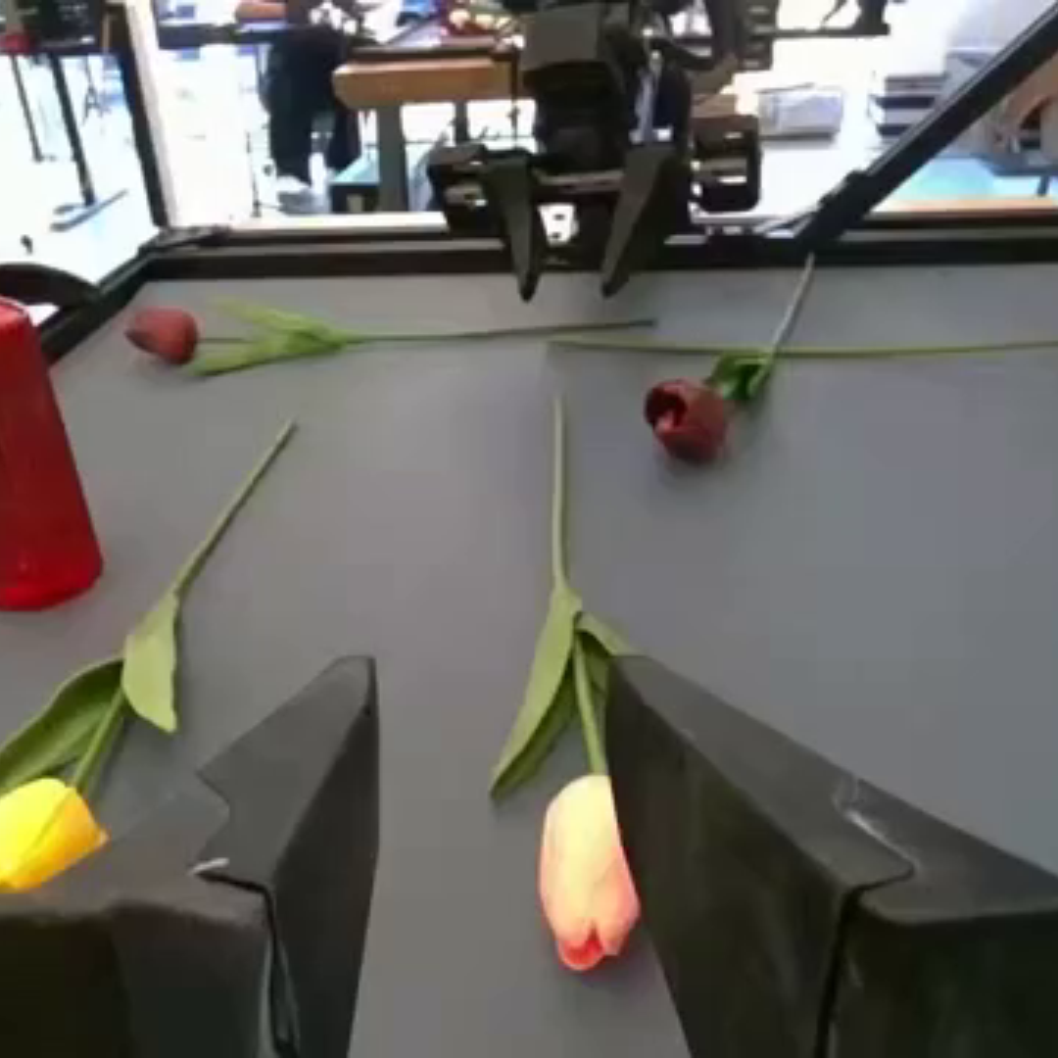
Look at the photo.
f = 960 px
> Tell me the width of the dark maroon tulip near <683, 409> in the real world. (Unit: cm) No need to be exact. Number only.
4
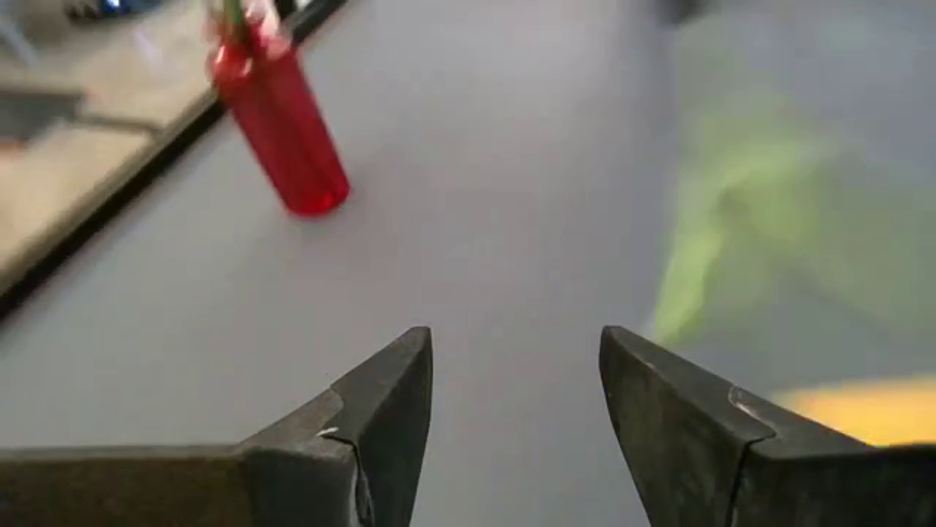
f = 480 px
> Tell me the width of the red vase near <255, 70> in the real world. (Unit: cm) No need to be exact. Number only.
5
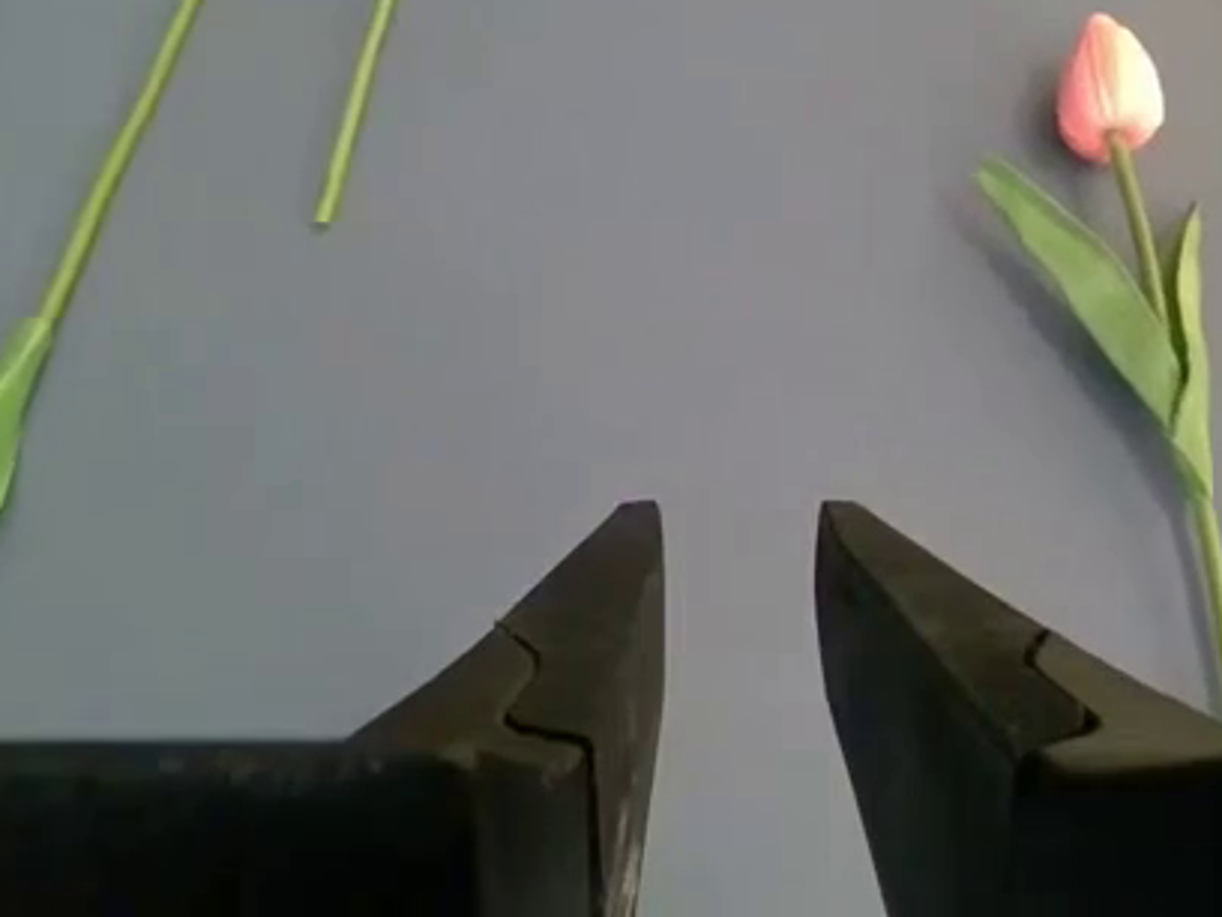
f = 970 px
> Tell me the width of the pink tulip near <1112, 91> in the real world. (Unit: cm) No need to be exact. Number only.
3
